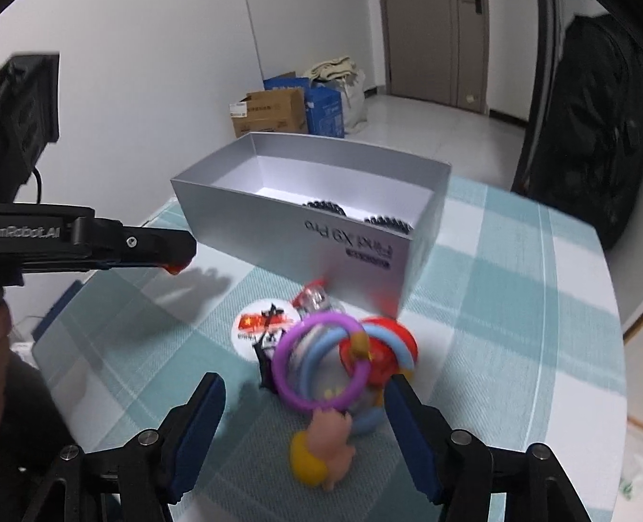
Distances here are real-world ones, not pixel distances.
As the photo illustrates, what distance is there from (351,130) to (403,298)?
60.47 inches

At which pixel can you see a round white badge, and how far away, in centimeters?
(258, 328), 16.0 centimeters

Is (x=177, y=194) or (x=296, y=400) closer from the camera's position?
(x=296, y=400)

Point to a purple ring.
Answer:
[322,359]

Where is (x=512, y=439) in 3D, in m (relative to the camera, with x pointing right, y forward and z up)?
(0.097, 0.103, -0.083)

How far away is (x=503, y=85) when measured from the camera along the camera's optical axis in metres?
1.612

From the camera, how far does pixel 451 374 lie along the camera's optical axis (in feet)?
0.444

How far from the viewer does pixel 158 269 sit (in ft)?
0.703

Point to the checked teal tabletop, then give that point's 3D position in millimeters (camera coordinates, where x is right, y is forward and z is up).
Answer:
(513, 332), at (118, 148, -39)

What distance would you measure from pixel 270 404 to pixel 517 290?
175 mm

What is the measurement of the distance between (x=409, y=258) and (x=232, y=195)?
0.107 m

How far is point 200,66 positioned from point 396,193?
1.086 metres

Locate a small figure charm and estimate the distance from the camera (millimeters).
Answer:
(322,451), 97 millimeters

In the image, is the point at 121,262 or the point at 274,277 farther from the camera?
the point at 274,277

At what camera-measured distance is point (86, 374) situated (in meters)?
0.144

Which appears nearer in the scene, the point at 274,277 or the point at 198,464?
the point at 198,464

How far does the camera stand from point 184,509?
89 millimetres

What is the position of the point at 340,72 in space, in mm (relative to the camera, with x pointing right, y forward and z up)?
(100, 1206, 916)

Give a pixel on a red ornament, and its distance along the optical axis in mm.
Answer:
[382,354], 139 mm

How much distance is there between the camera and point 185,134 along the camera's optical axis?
3.125 ft

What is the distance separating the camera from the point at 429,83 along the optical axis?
195.7 cm

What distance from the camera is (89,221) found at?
0.082 meters
